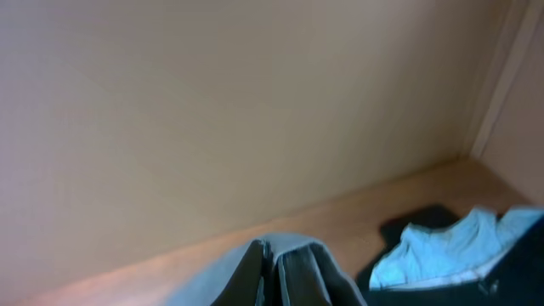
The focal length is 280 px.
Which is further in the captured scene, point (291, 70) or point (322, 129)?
point (322, 129)

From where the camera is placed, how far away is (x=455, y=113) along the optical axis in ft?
2.17

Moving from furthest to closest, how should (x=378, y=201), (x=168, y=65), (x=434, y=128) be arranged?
(x=378, y=201), (x=434, y=128), (x=168, y=65)

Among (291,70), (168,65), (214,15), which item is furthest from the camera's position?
(291,70)

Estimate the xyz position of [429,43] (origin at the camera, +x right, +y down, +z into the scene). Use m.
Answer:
(0.315, -0.213, 0.536)

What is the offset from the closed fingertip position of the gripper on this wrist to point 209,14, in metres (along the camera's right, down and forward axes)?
(-0.094, -0.253, 0.339)

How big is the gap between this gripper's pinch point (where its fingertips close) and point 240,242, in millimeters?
695

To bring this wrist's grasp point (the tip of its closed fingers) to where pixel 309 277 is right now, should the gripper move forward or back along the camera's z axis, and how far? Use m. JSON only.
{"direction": "back", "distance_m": 0.029}

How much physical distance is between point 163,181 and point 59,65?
294 mm

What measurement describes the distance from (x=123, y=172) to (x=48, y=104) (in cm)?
18.5

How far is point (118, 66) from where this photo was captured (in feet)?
1.50

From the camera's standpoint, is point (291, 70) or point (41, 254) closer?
point (291, 70)

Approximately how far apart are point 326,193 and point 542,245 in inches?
17.54

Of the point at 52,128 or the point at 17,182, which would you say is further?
the point at 17,182

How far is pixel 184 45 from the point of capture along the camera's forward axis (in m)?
0.46

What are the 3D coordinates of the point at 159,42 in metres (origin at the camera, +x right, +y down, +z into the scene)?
(-0.179, -0.178, 0.446)

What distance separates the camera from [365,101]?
591 mm

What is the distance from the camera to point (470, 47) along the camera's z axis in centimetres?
55.7

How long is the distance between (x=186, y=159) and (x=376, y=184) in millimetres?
513

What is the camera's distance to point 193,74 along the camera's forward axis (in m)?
0.49

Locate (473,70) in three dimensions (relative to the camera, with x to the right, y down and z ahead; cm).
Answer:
(44.5, -17.7, 59.4)

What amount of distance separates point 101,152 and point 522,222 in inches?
35.49

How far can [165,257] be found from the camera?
2.566 ft

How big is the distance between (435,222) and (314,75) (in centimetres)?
45.5

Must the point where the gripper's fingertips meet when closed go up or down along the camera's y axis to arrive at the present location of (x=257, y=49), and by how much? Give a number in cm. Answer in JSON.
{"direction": "up", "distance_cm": 21.4}

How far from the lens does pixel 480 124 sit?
0.70 m

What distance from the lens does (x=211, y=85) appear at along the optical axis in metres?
0.51
